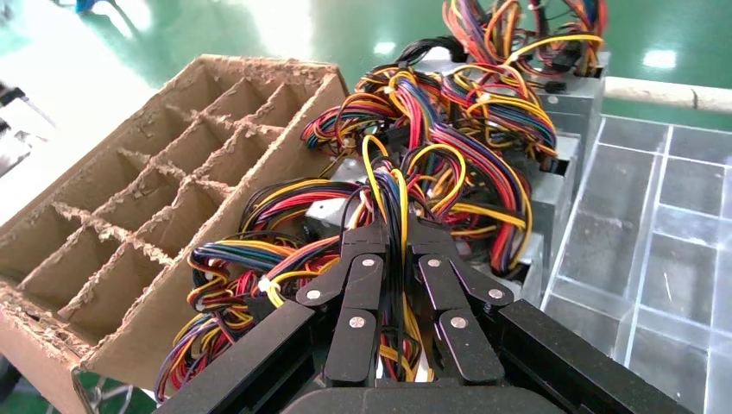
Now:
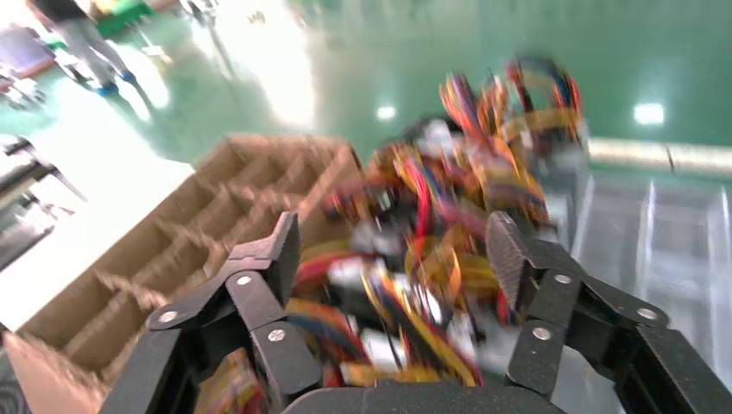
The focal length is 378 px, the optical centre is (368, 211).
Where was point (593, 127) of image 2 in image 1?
[610, 63]
